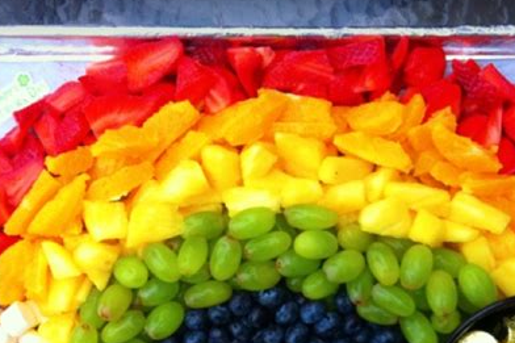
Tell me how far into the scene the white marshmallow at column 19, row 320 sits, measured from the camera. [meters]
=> About 0.698 m.
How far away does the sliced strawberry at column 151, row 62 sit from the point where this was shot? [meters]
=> Depth: 0.732 m.
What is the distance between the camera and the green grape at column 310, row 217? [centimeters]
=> The green grape at column 310, row 217 sits about 68.4 cm away.
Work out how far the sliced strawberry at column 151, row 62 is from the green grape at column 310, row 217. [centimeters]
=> Close to 13.6 cm.
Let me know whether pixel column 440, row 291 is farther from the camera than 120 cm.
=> No.
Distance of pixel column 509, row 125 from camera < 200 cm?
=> Yes.
